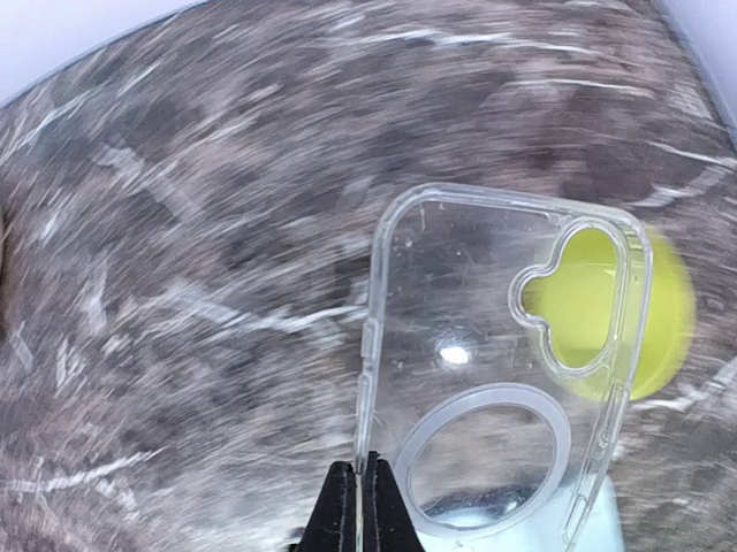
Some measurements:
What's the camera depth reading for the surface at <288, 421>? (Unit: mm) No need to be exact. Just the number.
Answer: 258
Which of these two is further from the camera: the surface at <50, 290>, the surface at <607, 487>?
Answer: surface at <50, 290>
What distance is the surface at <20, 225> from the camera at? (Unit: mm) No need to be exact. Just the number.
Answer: 330
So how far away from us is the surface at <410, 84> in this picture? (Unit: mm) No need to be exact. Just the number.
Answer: 297
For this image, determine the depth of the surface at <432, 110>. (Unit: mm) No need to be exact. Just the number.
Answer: 290
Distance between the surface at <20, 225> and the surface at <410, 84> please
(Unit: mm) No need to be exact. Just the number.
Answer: 438
